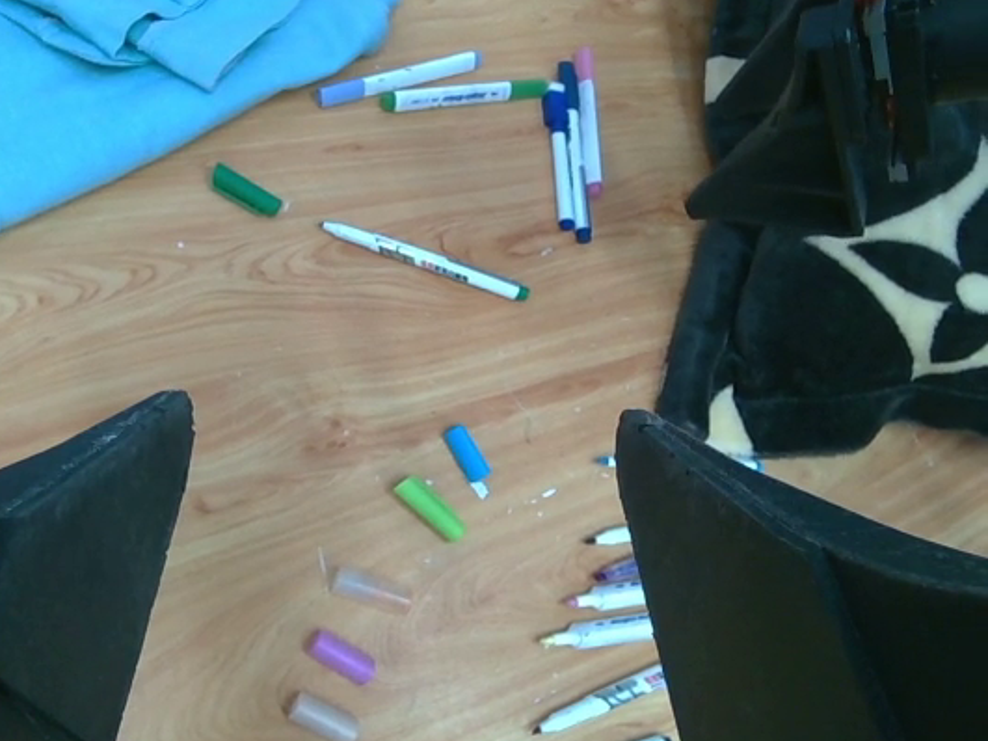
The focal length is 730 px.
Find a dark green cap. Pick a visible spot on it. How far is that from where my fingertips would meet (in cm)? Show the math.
Where the fingertips would meet: at (400, 415), depth: about 14.9 cm
Dark green cap: at (246, 190), depth: about 40.3 cm
Ahead = object depth - fingertip depth = 40.3 - 14.9 = 25.4 cm
Right of the fingertips: about -8.7 cm
Down from the fingertips: about -9.3 cm
Distance = sqrt(ahead^2 + right^2 + down^2) = sqrt(25.4^2 + (-8.7)^2 + (-9.3)^2) = 28.4 cm
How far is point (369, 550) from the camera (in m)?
0.364
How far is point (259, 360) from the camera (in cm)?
38.2
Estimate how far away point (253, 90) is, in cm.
41.0
